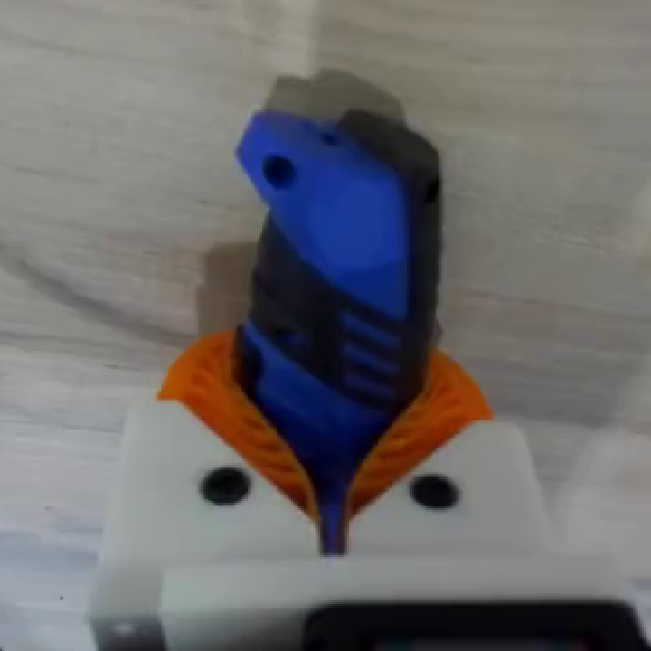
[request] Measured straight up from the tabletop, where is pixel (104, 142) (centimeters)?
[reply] Its height is 0.0 centimeters.
